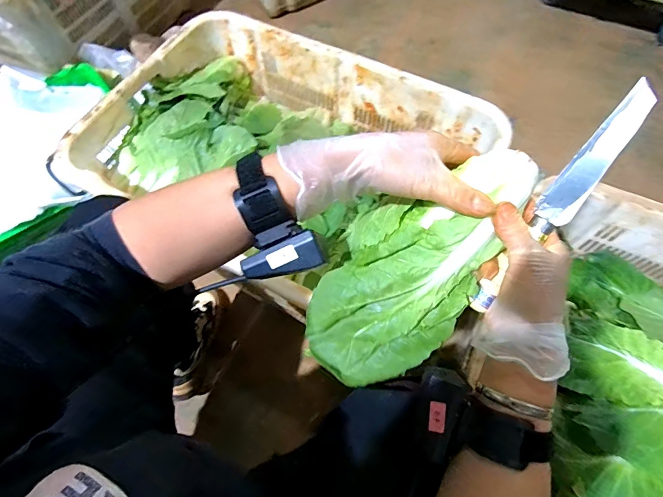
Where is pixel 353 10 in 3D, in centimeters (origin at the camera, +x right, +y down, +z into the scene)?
(7.9, -86.5, 133.9)

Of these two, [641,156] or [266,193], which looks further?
[641,156]

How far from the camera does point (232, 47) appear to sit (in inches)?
32.94

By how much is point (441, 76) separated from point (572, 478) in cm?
114.6

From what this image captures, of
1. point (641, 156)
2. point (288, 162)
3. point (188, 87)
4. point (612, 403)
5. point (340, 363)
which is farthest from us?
point (641, 156)

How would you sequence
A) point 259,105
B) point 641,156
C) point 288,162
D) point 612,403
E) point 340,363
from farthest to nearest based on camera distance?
point 641,156 → point 259,105 → point 612,403 → point 340,363 → point 288,162

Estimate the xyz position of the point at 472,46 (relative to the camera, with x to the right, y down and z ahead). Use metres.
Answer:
(0.483, -0.692, 1.260)

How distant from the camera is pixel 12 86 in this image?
0.849 metres

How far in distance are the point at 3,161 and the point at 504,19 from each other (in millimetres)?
1613

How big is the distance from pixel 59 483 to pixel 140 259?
0.463 ft

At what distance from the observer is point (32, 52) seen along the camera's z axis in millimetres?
982

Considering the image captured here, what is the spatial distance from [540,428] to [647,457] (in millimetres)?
267

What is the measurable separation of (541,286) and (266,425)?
678 millimetres

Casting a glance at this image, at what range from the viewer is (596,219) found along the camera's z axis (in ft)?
1.960

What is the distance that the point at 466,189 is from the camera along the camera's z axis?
0.273m

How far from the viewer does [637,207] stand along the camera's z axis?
55.0 centimetres

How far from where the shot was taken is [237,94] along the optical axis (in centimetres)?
80.1

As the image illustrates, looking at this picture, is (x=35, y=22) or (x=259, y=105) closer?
(x=259, y=105)

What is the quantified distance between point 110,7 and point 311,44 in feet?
2.497

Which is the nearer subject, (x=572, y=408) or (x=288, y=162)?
(x=288, y=162)

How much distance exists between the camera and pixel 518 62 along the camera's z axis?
1.222 metres

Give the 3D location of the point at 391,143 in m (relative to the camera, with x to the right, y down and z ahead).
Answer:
(0.046, -0.080, 0.280)

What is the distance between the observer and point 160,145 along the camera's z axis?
697mm
